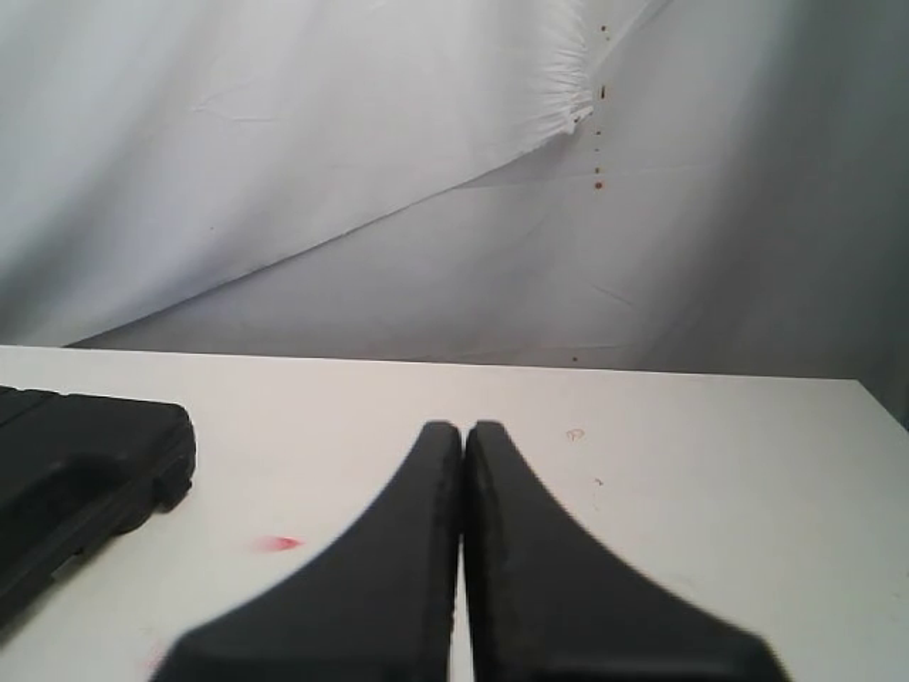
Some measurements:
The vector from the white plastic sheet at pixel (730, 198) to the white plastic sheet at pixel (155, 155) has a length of 29.9 in.
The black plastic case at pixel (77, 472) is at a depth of 17.8 in.
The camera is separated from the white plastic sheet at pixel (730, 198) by 35.9 in.
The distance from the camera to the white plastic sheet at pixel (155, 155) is 37.1 in.
